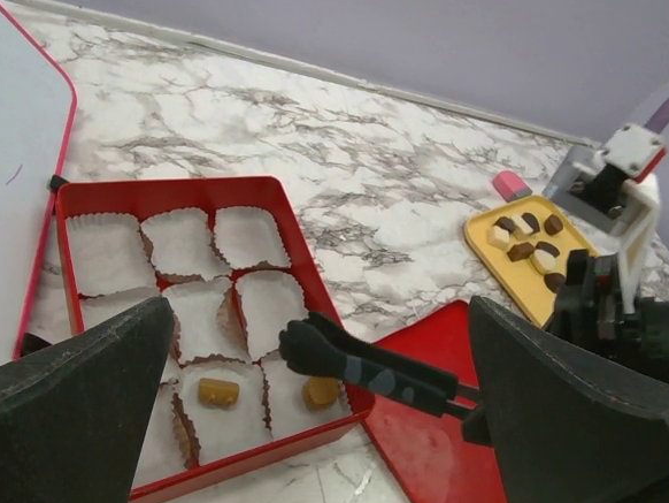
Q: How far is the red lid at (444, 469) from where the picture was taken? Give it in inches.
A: Looks like 17.5 inches.
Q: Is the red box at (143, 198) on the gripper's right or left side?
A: Left.
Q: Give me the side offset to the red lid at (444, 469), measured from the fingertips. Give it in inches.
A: Approximately 3.9 inches to the right.
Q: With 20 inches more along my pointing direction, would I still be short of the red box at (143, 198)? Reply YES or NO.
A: NO.
